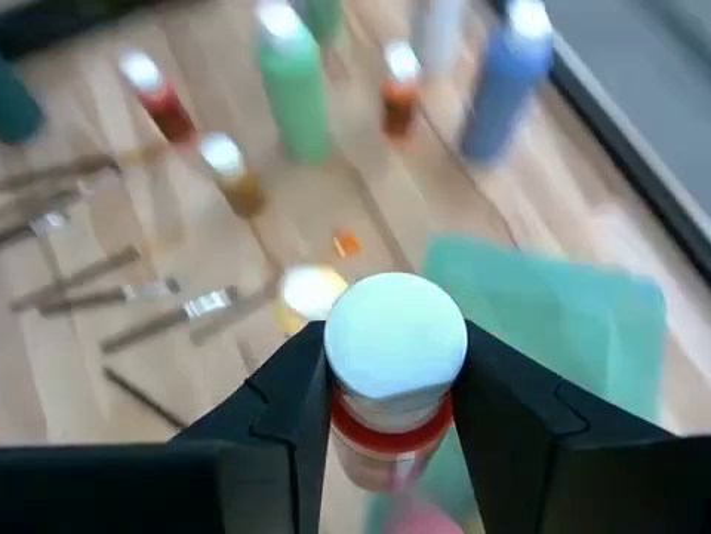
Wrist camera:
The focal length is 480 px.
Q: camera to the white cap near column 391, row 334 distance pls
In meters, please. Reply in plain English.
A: The white cap near column 391, row 334 has a depth from the camera of 0.090 meters.
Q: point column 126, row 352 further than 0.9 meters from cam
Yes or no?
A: no
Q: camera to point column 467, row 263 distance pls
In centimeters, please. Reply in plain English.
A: In camera coordinates, point column 467, row 263 has a depth of 45.2 centimeters.
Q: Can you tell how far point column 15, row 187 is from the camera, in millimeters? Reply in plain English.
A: Looking through the camera, point column 15, row 187 is about 495 millimeters away.
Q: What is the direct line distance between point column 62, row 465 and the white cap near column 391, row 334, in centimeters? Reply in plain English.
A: The direct distance between point column 62, row 465 and the white cap near column 391, row 334 works out to 6.3 centimeters.
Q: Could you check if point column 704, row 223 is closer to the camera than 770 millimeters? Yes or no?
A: yes
